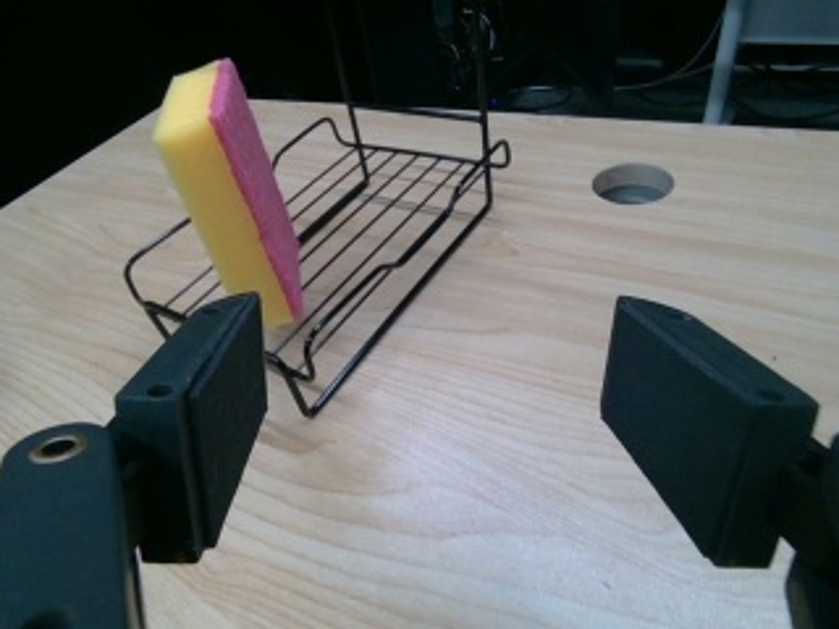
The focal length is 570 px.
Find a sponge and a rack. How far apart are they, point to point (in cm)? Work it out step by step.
Sponge: at (229, 197), depth ≈ 23.4 cm
Rack: at (399, 197), depth ≈ 41.4 cm
Gap across the image ≈ 8.2 cm
Depth gap = 41.4 - 23.4 = 18.0 cm
Straight-line distance = sqrt(gap across the image^2 + depth gap^2) = sqrt(8.2^2 + 18.0^2) = 19.8 cm
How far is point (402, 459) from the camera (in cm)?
25.7
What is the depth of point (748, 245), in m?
0.308
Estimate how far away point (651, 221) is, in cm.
33.9
